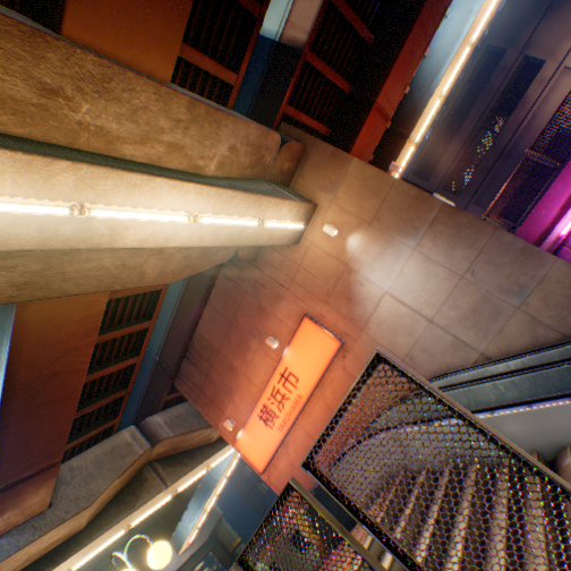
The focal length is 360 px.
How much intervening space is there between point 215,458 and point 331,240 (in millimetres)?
14147

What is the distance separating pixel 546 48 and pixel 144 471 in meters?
39.1

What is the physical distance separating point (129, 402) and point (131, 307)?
8588 mm

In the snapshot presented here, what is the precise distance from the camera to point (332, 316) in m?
12.1

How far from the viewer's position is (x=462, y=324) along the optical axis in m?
10.1

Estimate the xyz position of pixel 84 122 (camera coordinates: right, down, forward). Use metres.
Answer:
(-3.19, -2.57, 5.72)

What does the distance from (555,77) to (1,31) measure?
117 feet

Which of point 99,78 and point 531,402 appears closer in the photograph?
point 99,78

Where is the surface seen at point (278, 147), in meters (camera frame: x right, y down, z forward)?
(-0.23, -4.24, 11.23)

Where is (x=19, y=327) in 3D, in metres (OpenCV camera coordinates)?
(-5.78, 0.93, 7.80)

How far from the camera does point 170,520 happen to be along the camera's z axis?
81.3 feet

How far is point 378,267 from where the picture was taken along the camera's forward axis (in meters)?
11.1

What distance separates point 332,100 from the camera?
14.6 m

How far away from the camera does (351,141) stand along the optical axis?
48.5 ft

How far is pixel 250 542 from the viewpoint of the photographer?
3.23m

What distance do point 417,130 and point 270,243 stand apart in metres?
12.9

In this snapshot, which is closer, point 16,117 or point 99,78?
point 16,117

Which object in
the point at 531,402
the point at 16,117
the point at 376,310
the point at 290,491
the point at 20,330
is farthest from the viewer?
the point at 376,310

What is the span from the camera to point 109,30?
19.8ft

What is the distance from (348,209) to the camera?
11465 millimetres

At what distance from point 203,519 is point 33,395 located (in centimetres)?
2898

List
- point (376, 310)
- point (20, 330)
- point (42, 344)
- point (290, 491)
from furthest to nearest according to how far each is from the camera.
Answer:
point (376, 310) > point (42, 344) > point (20, 330) > point (290, 491)

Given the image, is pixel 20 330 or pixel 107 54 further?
pixel 20 330
